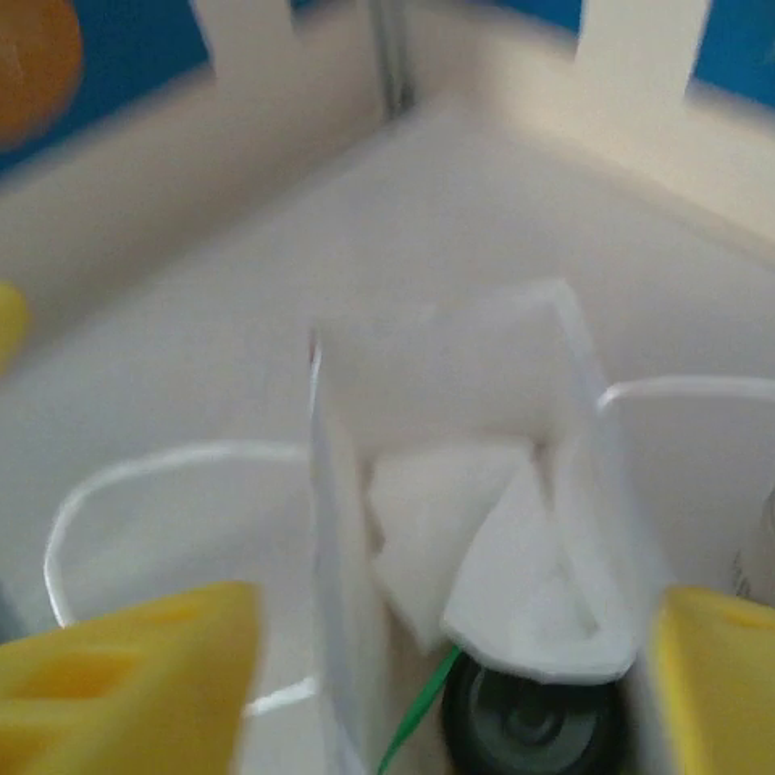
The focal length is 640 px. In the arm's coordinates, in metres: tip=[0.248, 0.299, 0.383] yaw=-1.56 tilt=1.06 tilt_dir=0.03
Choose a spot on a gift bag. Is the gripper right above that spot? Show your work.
Gift bag: at (452, 364)
Going straight down, the gripper lands at: (477, 748)
Error right in the image ≈ -0.008 m
Error up in the image ≈ 0.154 m
Image right, in the arm's axes = (cos(yaw), sin(yaw)) = (cos(-1.56), sin(-1.56)) = (0.011, -1.000)
Image up, in the arm's axes = (-sin(yaw), cos(yaw)) = (1.000, 0.011)
Move = error right × image right + error up × image up = -0.008 × (0.011, -1.000) + 0.154 × (1.000, 0.011) = (0.154, 0.010) m
Target = tip + move = (0.248, 0.299) + (0.154, 0.010) = (0.402, 0.309) m
Length of the move = √(0.154² + 0.010²) = 0.154 m
Lined up (within 0.02 m)? 0.154 ≥ 0.02, so no
